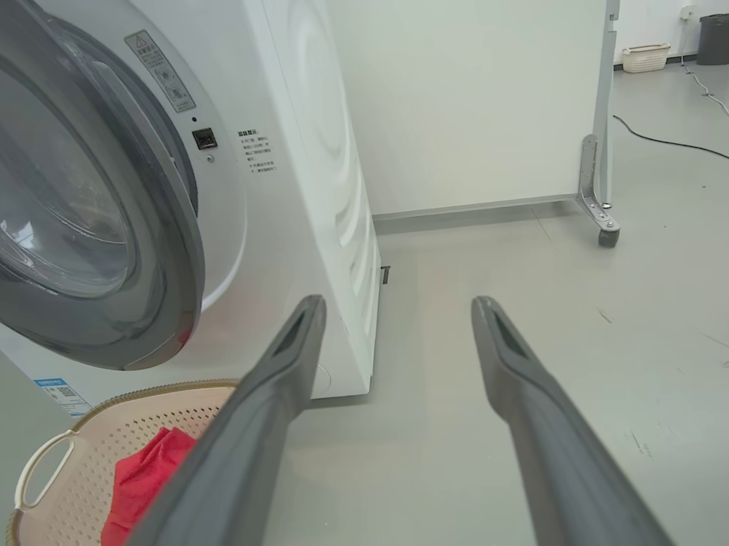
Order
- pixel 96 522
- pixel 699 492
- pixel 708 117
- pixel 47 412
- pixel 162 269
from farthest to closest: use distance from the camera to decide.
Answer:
pixel 708 117
pixel 47 412
pixel 96 522
pixel 699 492
pixel 162 269

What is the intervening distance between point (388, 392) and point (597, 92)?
2.645ft

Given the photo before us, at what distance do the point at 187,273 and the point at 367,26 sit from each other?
2.344 feet

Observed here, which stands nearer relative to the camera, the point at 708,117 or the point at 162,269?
the point at 162,269

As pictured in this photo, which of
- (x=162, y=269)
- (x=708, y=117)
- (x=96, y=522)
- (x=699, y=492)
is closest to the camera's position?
(x=162, y=269)

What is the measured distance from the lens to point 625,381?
21.88 inches

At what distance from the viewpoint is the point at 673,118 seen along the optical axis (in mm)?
1537

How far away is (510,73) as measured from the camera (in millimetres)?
831

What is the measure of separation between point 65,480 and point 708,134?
205.4 centimetres

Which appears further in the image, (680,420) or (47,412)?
(47,412)

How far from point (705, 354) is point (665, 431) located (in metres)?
0.188

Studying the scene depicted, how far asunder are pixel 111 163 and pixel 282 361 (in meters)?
0.287

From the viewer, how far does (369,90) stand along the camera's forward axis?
88.0 centimetres

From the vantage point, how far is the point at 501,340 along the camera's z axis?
0.307 feet

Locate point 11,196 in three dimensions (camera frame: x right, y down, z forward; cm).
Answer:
(-45.0, -9.7, 48.7)

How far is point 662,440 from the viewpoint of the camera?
18.24 inches

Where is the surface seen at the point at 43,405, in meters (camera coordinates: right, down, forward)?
(-0.666, 0.274, 0.762)

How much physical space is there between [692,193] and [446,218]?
0.692m

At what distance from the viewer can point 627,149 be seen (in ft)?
4.435

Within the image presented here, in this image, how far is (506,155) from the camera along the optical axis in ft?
3.050

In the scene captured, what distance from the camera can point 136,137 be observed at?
0.280m

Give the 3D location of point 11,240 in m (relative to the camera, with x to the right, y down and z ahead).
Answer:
(-0.459, -0.043, 0.493)

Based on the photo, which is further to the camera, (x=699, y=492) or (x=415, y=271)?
(x=415, y=271)
